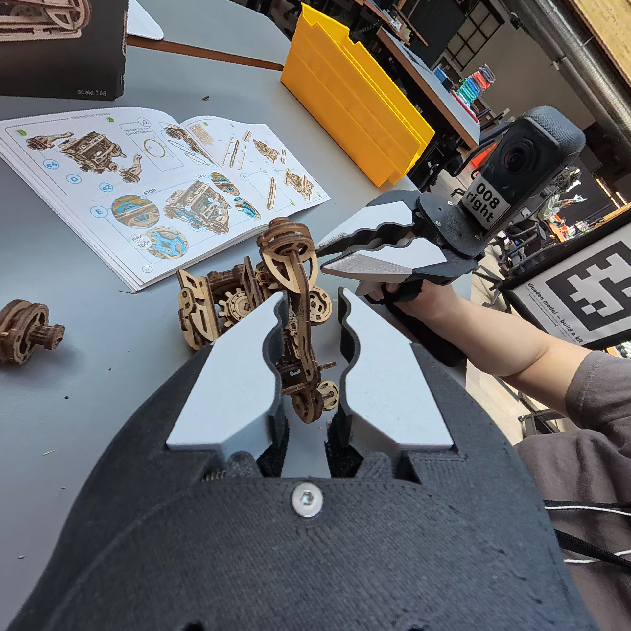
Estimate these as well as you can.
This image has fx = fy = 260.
Query: Need to know the nearer one: the open instruction booklet at (x=143, y=191) or the loose wooden sub-assembly at (x=24, y=329). Format: JSON
Result: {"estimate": "loose wooden sub-assembly"}
Query: Estimate depth: the point at (x=426, y=12). Measure in centimeters. Format: JSON
Result: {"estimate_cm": 492.9}
Query: Find how much deeper the grey table at (x=85, y=358) is than the point at (x=347, y=300) in this image. Measure in centimeters. Format: JSON
Result: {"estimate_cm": 2.9}
Query: Distance of the point at (x=273, y=302) from camera < 20 cm? Format: JSON
Result: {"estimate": true}
